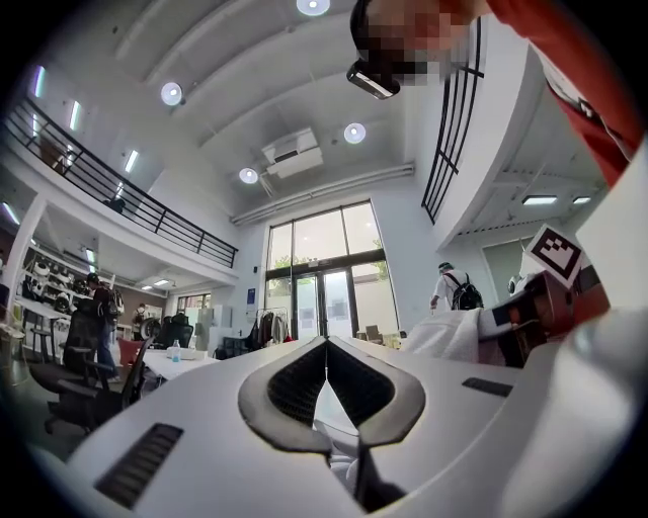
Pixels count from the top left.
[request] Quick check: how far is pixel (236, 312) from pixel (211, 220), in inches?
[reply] About 124.5 inches.
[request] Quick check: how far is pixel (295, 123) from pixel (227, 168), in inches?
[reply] About 122.4 inches.
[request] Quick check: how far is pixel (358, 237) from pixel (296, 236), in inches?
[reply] About 78.6 inches.
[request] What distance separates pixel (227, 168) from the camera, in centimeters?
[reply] About 449.9 centimeters.
